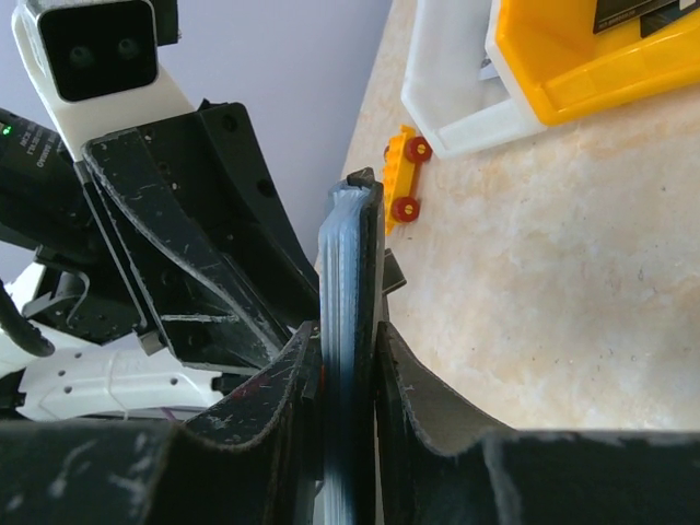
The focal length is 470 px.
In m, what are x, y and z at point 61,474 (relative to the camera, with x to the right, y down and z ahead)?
(-0.019, 0.014, 0.032)

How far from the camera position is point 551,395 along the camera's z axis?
0.979ft

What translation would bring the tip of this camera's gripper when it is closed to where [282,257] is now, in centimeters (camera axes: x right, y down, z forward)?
(-2.7, -2.3, 4.3)

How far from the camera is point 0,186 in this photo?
0.24 meters

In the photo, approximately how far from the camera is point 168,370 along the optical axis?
455mm

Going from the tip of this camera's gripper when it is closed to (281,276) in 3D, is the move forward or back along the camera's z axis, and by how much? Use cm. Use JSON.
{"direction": "forward", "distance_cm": 4.1}

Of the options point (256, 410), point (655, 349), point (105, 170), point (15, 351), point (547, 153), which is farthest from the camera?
point (15, 351)

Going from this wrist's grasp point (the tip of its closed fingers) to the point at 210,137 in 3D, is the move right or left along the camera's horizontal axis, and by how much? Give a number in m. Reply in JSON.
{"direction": "left", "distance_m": 0.059}

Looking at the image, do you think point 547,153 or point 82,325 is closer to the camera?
point 82,325

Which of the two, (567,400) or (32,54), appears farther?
(567,400)

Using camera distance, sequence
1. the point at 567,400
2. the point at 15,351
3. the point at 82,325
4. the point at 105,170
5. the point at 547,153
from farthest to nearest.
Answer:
the point at 15,351 → the point at 547,153 → the point at 82,325 → the point at 567,400 → the point at 105,170

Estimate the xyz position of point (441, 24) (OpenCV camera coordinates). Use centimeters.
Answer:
(7.9, -20.5, 40.4)

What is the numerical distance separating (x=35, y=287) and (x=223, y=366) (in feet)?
0.69

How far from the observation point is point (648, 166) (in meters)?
0.27

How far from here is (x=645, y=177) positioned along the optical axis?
0.876ft

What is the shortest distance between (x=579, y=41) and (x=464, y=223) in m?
0.17

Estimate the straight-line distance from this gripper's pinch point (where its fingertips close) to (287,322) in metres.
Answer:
0.04

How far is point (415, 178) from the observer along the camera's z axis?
0.51 metres

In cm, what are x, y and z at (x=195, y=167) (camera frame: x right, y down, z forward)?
(-6.7, -4.1, 20.6)

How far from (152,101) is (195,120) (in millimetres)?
22

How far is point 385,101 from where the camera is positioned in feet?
2.05

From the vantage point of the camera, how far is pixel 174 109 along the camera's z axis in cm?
21.3

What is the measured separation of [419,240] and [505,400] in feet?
0.65

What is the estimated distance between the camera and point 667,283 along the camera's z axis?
244 millimetres

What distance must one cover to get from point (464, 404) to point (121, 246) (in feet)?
0.54

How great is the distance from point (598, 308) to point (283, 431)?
26.4 centimetres
